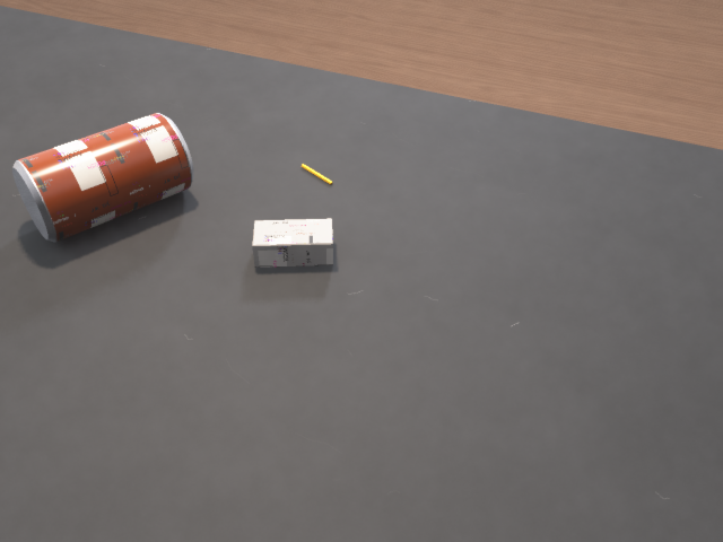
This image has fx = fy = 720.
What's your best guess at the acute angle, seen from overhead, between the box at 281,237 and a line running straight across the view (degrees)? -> 3
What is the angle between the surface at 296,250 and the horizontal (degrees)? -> 88
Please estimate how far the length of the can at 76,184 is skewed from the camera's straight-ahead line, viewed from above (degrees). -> 51
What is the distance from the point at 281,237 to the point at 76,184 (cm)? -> 15.5
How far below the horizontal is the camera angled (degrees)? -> 42
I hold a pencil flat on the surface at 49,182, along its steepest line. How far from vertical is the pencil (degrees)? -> 51
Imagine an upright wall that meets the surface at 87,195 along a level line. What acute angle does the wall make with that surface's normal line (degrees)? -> 72
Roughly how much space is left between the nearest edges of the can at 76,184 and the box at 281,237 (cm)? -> 7.7
